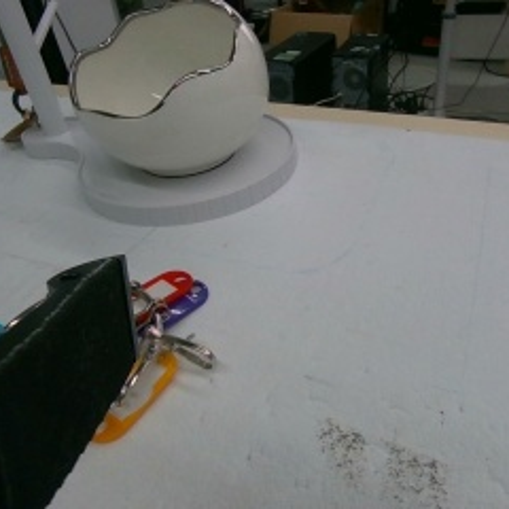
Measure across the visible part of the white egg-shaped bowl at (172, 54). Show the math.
Physical size ≈ 12.0 cm
Edge pixels: (102, 145), (250, 32)
Size in pixels = √((250 - 102)² + (145 - 32)²) = 186 px
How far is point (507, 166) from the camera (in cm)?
33.6
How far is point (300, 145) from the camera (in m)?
0.387
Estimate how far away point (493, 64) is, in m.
2.205
